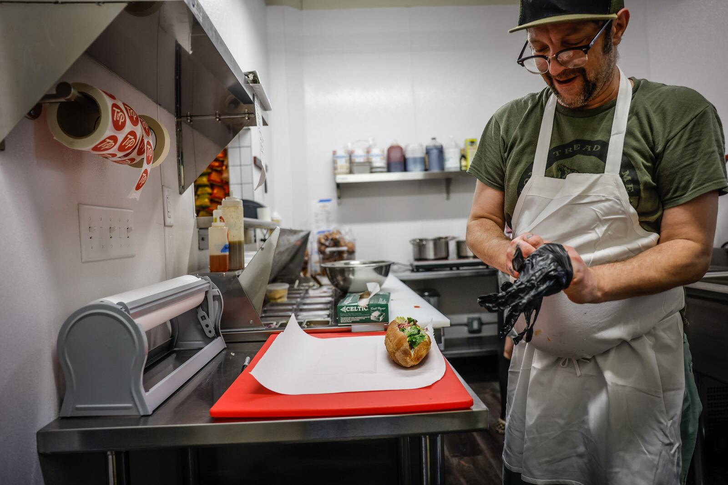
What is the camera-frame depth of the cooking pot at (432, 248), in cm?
363.7
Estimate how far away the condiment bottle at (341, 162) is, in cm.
378.1
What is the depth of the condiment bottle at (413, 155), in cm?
379.1
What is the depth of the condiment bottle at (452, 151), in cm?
375.6
